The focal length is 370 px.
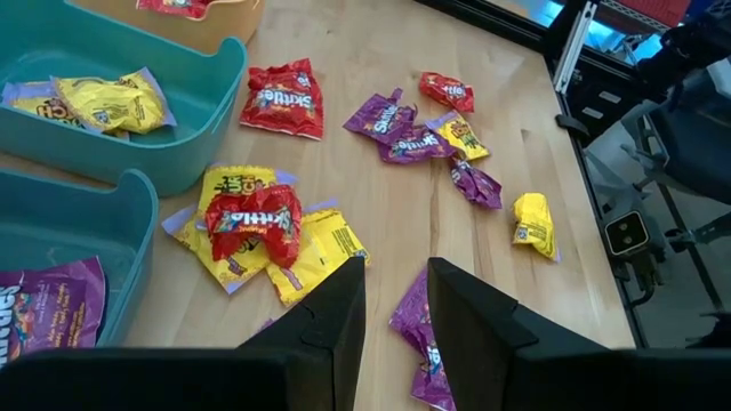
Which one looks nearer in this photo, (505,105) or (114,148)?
(114,148)

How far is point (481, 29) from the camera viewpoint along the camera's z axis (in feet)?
2.181

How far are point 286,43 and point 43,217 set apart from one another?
12.64 inches

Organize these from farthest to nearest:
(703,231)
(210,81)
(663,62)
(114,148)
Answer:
(703,231)
(663,62)
(210,81)
(114,148)

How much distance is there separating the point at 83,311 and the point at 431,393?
0.774ft

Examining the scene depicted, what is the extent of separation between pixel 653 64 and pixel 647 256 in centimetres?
53.1

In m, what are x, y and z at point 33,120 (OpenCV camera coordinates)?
(-0.197, -0.052, 0.215)

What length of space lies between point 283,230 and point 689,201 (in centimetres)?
268.7

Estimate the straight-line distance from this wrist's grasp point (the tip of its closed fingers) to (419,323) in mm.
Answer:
203

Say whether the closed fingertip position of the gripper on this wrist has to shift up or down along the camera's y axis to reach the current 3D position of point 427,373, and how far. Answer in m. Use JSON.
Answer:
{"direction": "down", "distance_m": 0.103}

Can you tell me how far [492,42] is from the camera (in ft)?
2.133

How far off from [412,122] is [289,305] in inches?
10.02

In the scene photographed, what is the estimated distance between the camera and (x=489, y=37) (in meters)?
0.658

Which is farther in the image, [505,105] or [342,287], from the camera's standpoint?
[505,105]

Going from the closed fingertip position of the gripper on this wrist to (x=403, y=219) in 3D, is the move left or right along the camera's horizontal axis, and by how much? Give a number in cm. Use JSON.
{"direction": "right", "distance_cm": 2.4}

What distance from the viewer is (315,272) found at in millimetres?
294

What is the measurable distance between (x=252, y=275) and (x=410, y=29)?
0.475 meters

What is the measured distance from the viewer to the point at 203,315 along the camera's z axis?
25.8 cm

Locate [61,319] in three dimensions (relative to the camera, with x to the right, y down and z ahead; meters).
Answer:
(-0.185, 0.066, 0.220)

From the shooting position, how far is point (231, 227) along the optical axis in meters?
0.261

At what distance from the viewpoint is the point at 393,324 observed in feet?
0.974

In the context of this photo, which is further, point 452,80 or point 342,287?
point 452,80

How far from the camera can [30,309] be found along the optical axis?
0.216 meters

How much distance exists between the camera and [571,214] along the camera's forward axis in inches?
18.04

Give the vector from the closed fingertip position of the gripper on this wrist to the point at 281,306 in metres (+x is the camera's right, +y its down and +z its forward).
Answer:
(-0.076, 0.054, 0.170)

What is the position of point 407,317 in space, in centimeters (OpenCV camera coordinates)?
(3.1, 8.8, 30.1)

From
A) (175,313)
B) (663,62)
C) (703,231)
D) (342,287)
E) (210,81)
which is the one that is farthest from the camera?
(703,231)
